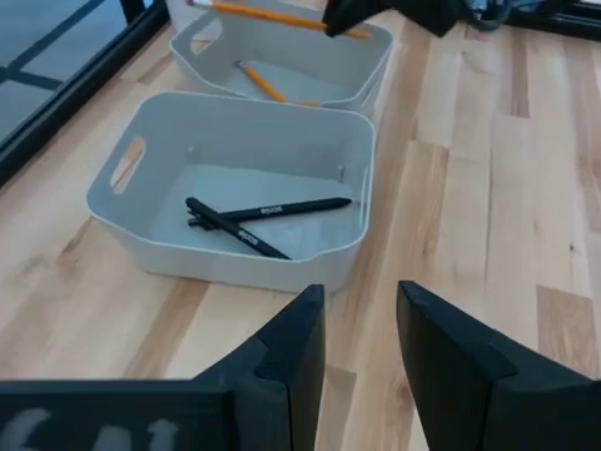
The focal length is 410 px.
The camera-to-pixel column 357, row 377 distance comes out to 289 mm.
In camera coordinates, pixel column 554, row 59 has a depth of 532 mm.
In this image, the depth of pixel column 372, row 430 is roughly 268 mm.
